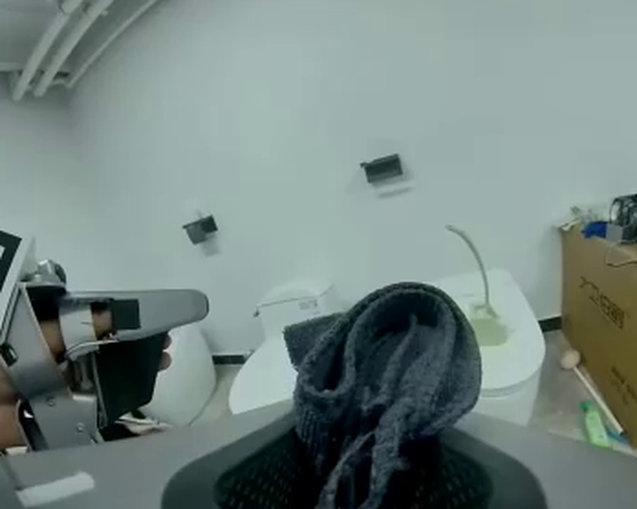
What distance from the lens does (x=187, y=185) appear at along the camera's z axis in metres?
1.677

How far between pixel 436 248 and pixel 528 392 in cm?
81.4

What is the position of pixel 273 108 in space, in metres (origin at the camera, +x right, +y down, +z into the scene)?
(-0.245, -0.750, 1.348)

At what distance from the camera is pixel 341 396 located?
0.250 feet

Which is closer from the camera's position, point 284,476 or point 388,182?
point 284,476

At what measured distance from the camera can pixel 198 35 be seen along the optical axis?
1329mm

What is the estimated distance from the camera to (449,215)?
1235 millimetres

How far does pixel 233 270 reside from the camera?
69.60 inches

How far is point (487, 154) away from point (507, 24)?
62.4 centimetres

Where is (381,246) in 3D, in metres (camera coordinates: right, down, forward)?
(0.326, -0.043, 1.402)

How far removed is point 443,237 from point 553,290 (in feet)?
2.287

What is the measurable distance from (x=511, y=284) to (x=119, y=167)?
2564 mm

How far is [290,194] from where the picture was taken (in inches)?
58.14

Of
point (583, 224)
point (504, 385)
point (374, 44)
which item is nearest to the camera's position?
point (504, 385)

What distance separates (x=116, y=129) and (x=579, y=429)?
315.2 centimetres

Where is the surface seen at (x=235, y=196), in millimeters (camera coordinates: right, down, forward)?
(-488, -334, 1589)

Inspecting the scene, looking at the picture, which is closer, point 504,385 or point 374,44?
point 504,385

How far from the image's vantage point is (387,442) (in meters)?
0.068

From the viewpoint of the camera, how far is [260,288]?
1.742 metres

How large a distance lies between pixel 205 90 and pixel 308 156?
0.742 meters

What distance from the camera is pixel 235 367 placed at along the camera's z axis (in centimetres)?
204.8

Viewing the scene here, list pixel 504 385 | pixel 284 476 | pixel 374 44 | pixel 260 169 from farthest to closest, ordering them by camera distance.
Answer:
pixel 260 169, pixel 374 44, pixel 504 385, pixel 284 476

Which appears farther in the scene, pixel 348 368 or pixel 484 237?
pixel 484 237
